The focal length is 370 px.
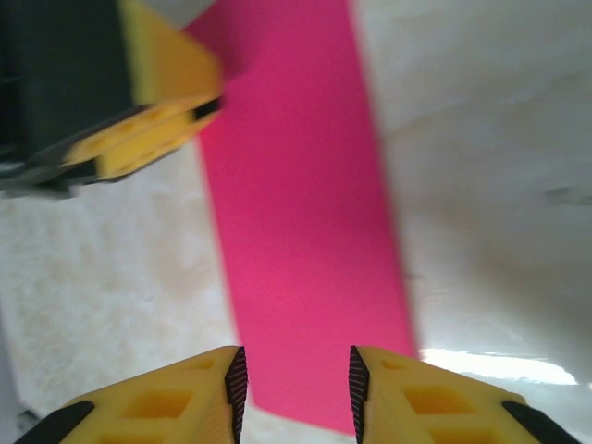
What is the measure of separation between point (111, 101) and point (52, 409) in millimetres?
472

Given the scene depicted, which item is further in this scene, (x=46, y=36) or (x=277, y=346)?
(x=277, y=346)

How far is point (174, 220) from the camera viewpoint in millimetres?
208

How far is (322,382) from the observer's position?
15.7cm

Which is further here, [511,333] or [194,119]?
[194,119]

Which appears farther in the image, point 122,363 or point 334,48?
point 122,363

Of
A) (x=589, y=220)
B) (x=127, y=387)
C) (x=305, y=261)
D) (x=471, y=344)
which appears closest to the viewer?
(x=127, y=387)

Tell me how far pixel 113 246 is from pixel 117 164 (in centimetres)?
12.2

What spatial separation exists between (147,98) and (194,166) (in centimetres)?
7.3

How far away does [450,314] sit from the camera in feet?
0.387

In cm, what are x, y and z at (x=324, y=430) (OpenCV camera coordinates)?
(1.2, 9.1, 16.1)

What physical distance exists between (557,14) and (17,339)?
2.063 ft

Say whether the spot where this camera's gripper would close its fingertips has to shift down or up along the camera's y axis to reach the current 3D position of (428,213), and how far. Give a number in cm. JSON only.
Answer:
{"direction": "up", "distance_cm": 3.9}

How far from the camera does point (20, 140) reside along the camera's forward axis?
113 millimetres

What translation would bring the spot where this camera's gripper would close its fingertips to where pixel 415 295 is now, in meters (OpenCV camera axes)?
(0.040, -0.011, 0.031)

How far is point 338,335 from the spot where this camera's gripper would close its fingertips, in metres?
0.057

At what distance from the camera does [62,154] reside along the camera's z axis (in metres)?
0.116

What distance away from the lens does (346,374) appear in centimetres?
14.8

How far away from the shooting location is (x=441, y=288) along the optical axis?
11.9cm

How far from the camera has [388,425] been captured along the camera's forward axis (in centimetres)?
6.3

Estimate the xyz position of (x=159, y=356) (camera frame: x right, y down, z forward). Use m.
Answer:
(-0.092, 0.088, 0.244)

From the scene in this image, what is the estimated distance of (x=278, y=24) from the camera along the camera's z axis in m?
0.141

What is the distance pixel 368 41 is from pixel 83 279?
0.974 ft

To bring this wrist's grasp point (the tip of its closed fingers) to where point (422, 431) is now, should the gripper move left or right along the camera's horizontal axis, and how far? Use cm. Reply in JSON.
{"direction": "right", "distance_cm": 1.9}

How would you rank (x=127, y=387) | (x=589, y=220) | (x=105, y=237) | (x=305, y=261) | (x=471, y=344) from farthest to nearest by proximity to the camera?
1. (x=105, y=237)
2. (x=305, y=261)
3. (x=471, y=344)
4. (x=589, y=220)
5. (x=127, y=387)

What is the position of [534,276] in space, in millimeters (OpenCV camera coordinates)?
(67, 14, 102)

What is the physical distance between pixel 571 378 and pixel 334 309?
77 mm
